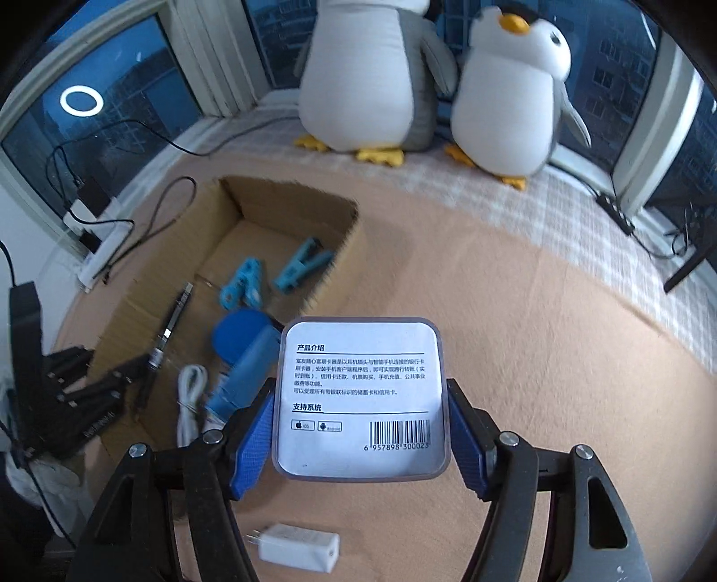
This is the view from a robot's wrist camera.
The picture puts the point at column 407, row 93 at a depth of 8.9 inches.
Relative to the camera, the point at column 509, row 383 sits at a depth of 7.2 inches.
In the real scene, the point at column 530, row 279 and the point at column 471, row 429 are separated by 7.6 inches, point to point.
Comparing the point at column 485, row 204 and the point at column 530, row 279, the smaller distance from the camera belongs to the point at column 530, row 279.
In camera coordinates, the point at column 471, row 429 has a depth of 3.1 inches.
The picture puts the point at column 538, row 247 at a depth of 8.9 inches.
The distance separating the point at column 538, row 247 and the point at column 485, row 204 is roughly 2.9 inches.
